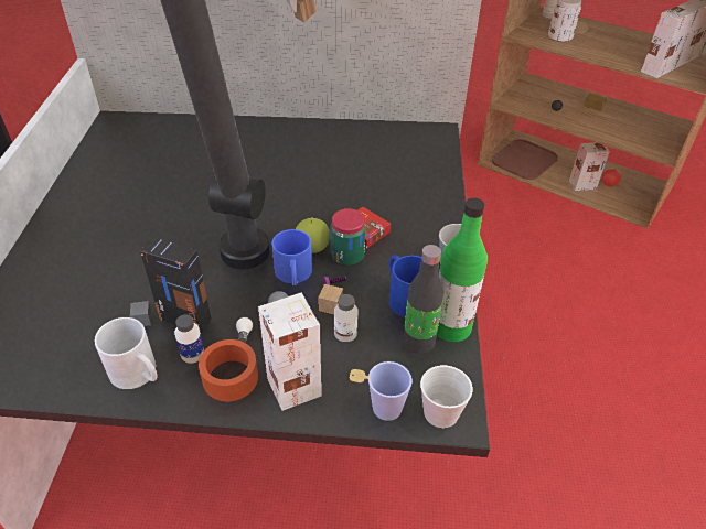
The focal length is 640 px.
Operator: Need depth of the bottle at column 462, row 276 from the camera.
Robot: Around 3.6 ft
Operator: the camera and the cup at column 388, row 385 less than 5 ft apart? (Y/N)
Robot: Y
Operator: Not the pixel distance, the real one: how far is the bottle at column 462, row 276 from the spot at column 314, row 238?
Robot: Around 1.2 ft
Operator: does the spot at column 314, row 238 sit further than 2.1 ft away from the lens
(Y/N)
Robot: Y
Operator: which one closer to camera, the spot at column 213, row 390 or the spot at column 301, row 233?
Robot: The spot at column 213, row 390
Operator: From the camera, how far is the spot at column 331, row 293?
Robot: Around 4.1 ft
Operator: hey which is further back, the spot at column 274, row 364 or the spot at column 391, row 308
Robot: The spot at column 391, row 308
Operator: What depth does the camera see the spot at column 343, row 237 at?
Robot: Around 4.3 ft
